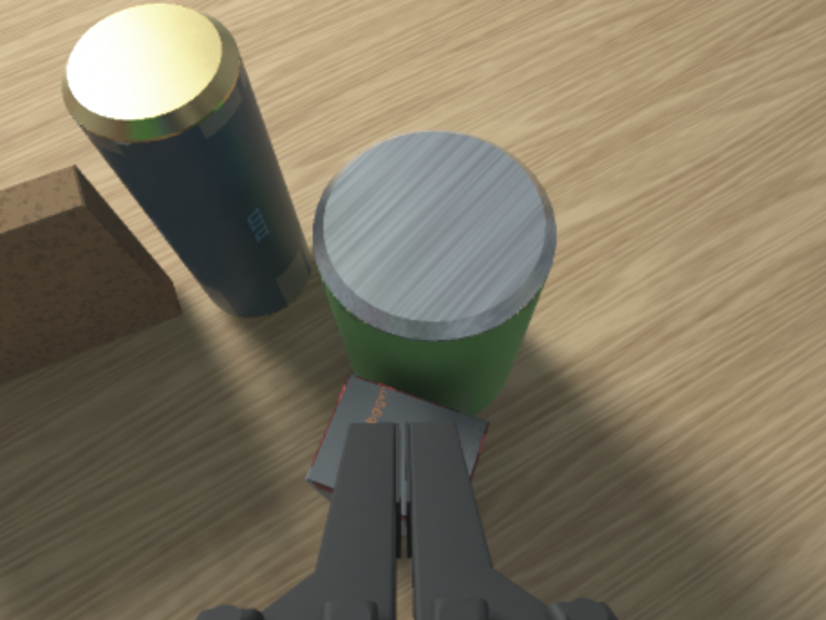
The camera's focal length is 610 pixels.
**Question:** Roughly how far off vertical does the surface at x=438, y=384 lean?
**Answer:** 0 deg.

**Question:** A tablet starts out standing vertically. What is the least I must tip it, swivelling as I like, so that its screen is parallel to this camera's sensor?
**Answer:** 66 deg.

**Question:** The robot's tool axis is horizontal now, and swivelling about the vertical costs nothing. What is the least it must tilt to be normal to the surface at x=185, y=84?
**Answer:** 90 deg.

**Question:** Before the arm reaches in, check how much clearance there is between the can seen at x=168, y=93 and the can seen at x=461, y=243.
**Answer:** 3.0 cm.

